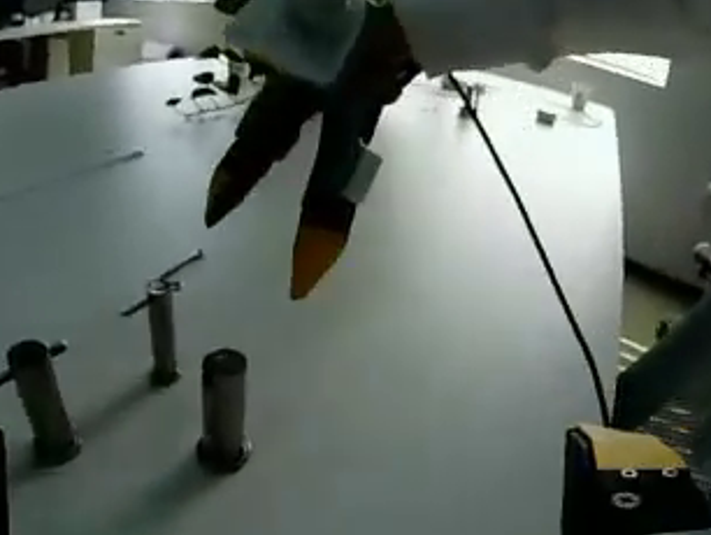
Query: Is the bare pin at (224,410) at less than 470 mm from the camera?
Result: yep
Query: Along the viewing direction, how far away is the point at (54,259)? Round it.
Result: 34 cm
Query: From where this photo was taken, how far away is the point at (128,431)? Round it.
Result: 23 cm
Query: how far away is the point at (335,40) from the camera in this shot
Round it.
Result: 25 cm
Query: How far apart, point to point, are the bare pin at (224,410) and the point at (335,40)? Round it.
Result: 20 cm
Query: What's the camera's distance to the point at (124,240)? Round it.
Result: 39 cm
